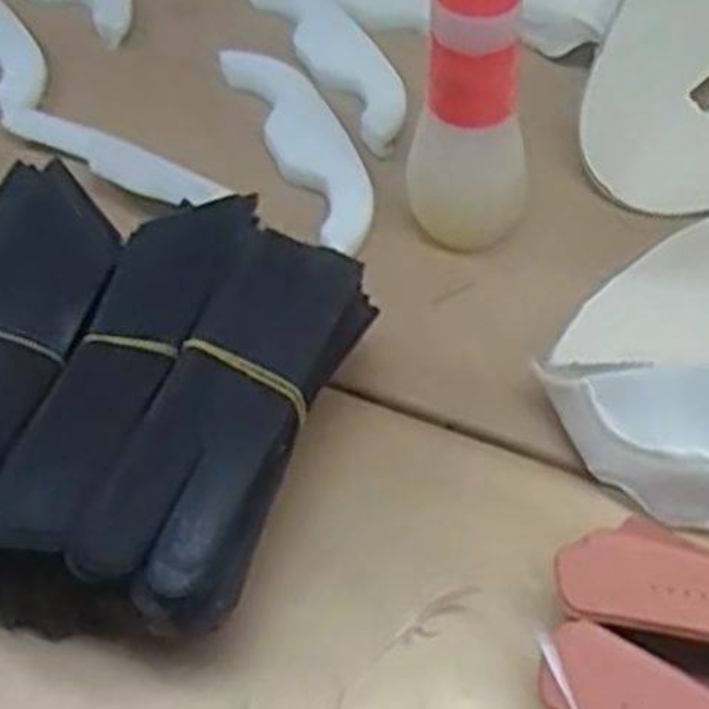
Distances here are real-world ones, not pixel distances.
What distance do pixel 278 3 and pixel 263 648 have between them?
49.1cm

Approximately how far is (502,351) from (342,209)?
5.37 inches

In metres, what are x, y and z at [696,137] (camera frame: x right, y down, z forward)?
(0.220, -0.140, 0.671)

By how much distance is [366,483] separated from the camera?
1.808 feet

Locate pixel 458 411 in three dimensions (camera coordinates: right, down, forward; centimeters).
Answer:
(5.7, 3.1, 57.5)

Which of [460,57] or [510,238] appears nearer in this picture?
[460,57]

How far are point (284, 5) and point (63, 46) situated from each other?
156 millimetres

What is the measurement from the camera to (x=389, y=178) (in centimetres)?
68.9

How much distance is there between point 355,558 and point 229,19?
0.43m

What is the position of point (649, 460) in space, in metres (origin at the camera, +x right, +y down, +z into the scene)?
(0.143, 0.051, 0.505)

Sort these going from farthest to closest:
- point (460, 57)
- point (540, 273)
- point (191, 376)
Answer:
point (540, 273) → point (460, 57) → point (191, 376)

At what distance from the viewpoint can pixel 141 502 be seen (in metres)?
0.45

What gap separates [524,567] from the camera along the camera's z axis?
0.51 metres

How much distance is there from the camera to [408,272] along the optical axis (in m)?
0.62

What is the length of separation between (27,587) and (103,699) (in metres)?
0.06

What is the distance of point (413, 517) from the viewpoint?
0.54 meters

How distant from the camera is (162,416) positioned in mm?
472

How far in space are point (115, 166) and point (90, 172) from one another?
0.02 meters

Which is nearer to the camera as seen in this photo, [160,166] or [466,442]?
[466,442]

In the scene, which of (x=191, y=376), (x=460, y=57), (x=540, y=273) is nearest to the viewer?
(x=191, y=376)

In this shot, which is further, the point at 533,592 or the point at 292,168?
the point at 292,168

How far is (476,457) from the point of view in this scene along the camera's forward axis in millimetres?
557

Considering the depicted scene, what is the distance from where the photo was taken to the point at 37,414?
0.49 metres
